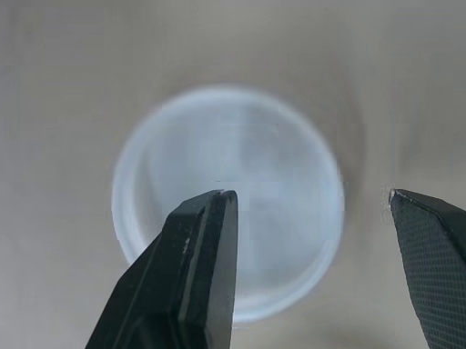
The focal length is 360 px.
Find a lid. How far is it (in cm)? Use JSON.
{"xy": [268, 222], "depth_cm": 11.3}
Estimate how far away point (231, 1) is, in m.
0.111
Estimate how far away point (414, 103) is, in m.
0.111
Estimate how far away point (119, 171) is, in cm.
11.2
